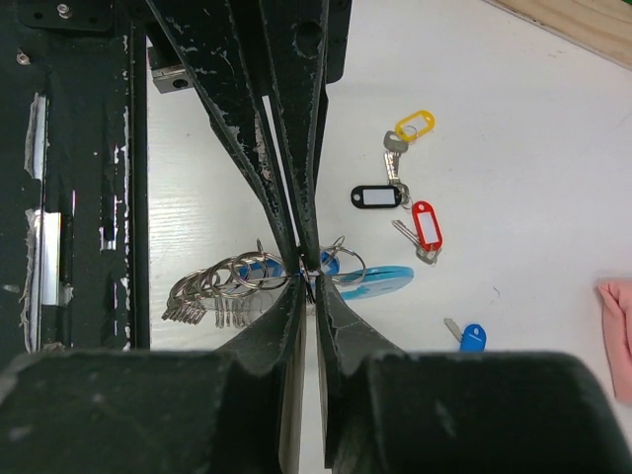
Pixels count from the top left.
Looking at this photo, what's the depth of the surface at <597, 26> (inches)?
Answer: 17.0 in
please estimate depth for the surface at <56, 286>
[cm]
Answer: 27.8 cm
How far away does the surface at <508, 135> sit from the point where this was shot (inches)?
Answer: 15.9 in
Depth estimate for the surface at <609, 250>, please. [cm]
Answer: 40.0 cm
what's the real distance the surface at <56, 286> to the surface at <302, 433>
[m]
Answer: 0.213 m
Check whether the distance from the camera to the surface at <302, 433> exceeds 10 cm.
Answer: Yes
